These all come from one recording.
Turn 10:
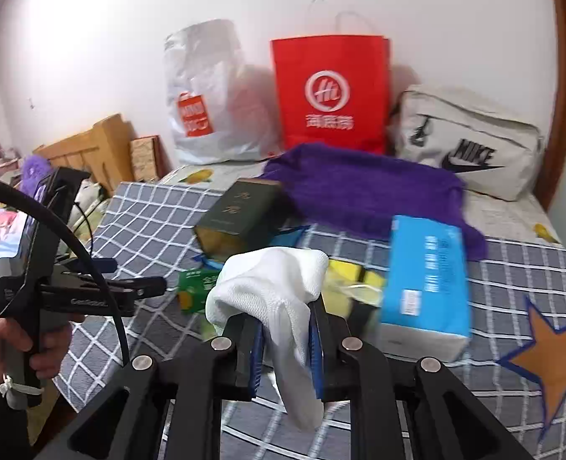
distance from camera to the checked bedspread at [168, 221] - 0.426 m.
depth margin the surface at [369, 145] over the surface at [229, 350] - 0.411 m.
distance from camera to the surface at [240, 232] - 0.293 m.
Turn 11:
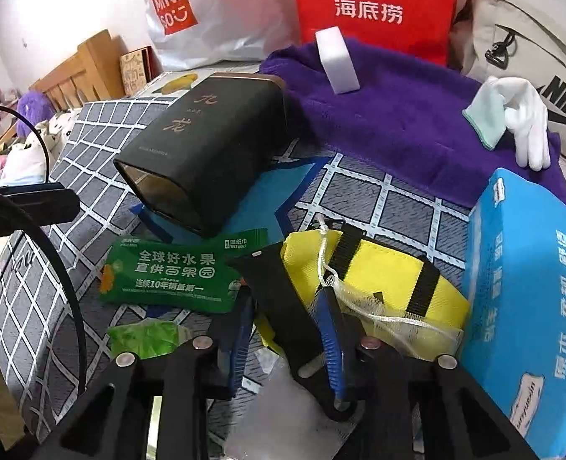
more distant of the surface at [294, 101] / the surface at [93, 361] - The surface at [294, 101].
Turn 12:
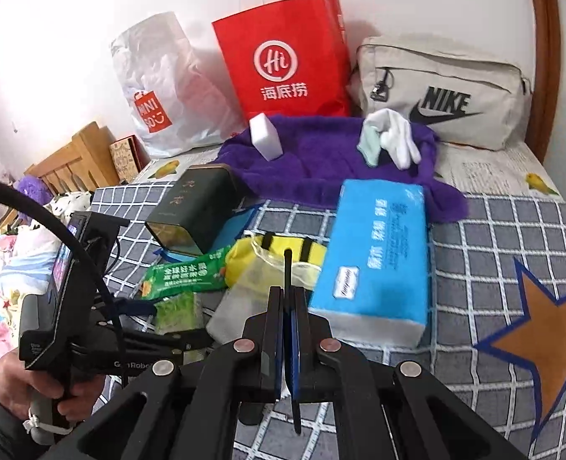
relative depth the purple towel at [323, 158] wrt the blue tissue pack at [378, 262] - 0.219 m.
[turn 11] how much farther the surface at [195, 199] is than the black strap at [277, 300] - 0.024 m.
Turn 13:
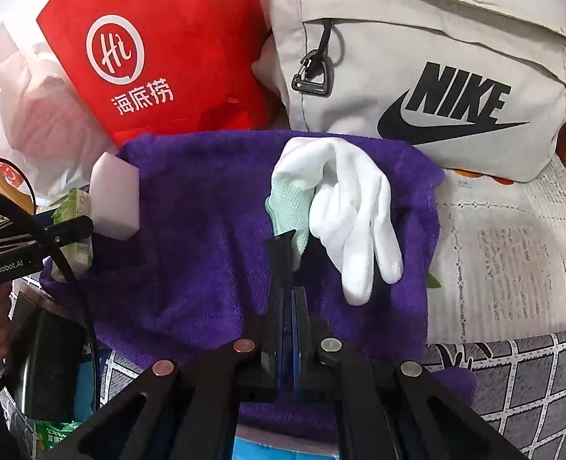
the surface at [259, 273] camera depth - 0.182 m.
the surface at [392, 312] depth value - 0.130 m.
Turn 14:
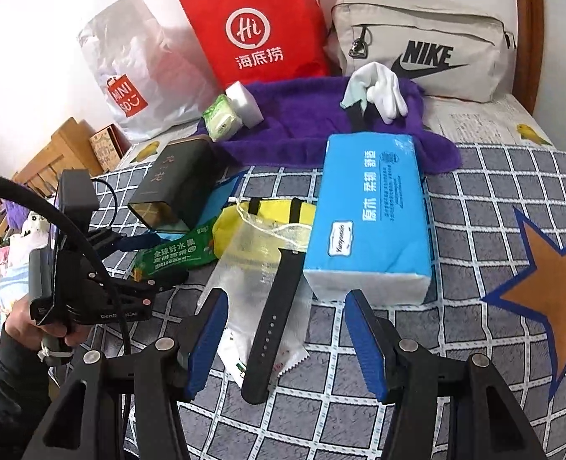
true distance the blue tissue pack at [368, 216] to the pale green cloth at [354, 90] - 0.245 m.
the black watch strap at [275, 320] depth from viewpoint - 0.190 m.
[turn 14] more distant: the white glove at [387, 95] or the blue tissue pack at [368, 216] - The white glove.
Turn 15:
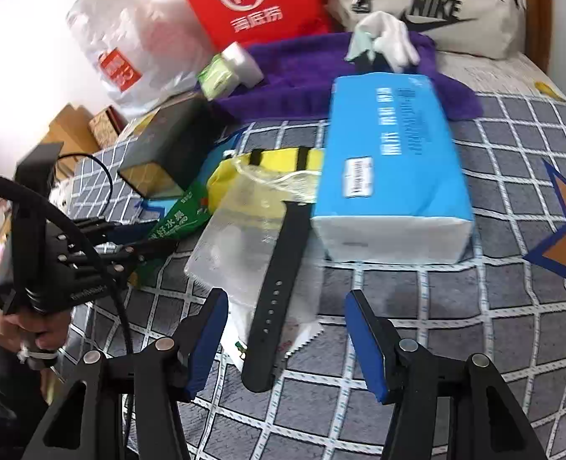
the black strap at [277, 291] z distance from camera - 0.158 m.
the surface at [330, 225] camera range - 0.135 m.
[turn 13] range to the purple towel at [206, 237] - 0.208 m.
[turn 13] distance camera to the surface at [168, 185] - 0.253 m.
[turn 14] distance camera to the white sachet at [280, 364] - 0.183 m.
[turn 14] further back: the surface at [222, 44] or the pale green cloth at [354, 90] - The surface at [222, 44].
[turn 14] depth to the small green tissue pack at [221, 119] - 0.340 m.
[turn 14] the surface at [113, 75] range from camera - 0.365 m.
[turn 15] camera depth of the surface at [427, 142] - 0.129 m.
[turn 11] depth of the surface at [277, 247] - 0.129 m.
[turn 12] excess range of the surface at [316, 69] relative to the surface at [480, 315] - 0.215 m.
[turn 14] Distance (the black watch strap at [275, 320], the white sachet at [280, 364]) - 0.036 m.
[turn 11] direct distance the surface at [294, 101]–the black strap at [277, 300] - 0.155 m.
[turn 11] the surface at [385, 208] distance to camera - 0.168 m.
